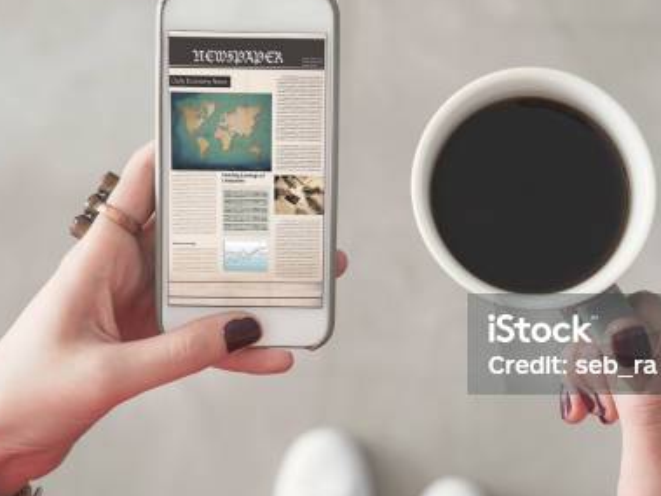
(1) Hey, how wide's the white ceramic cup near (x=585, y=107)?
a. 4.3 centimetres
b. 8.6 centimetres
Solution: b. 8.6 centimetres
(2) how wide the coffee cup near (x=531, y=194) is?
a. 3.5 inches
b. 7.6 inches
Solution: a. 3.5 inches
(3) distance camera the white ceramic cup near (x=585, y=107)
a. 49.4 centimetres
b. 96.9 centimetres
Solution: a. 49.4 centimetres
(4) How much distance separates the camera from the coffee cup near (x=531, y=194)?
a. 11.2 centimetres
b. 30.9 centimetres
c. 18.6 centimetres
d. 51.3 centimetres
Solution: d. 51.3 centimetres
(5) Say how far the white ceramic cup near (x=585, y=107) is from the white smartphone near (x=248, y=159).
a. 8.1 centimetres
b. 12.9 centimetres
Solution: b. 12.9 centimetres
